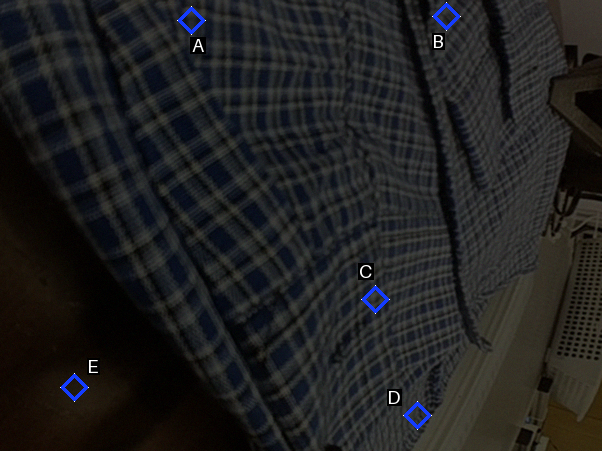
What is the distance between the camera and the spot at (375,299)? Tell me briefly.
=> Estimated at 11.9cm.
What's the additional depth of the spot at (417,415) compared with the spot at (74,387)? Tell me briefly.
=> 9.9cm behind.
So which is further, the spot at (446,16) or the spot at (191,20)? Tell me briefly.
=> The spot at (446,16) sits farther back.
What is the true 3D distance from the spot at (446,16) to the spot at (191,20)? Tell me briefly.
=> They're about 10.9cm apart.
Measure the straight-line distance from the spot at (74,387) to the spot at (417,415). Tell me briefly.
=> My estimate is 15.1cm.
